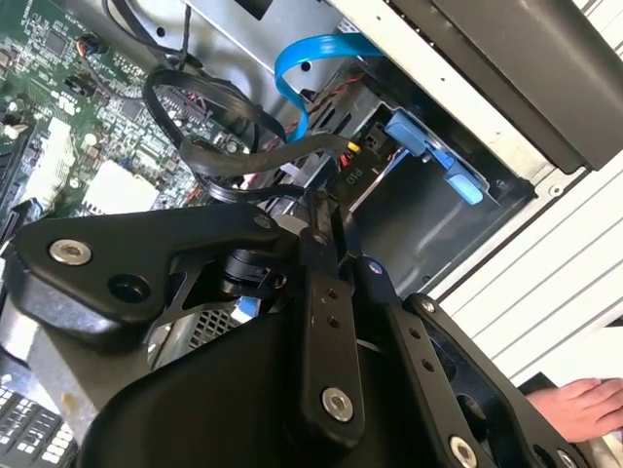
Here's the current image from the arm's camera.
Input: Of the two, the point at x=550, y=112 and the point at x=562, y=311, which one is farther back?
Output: That would be the point at x=562, y=311.
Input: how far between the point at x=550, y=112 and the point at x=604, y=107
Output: About 1.8 cm.
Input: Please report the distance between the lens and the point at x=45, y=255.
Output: 6.8 cm or so.
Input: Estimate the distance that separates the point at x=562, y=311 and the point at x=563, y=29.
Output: The distance is about 33.3 cm.
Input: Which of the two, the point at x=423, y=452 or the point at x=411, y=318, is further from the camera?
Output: The point at x=411, y=318 sits farther back.
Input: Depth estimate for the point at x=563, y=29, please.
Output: Looks like 11.9 cm.
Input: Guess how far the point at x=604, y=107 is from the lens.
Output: 12.8 cm from the camera.
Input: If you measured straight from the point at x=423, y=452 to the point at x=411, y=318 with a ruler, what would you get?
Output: Close to 3.8 cm.
